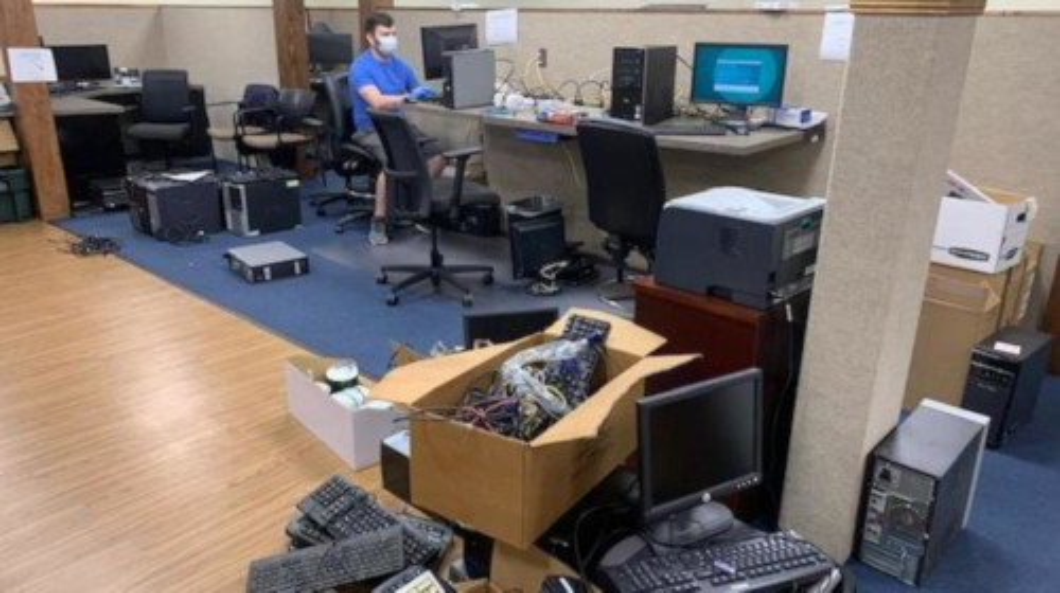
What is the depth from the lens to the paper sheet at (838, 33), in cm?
374.4
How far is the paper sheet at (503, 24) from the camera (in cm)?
512.9
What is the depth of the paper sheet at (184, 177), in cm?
539.1
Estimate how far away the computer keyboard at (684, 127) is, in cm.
389.6
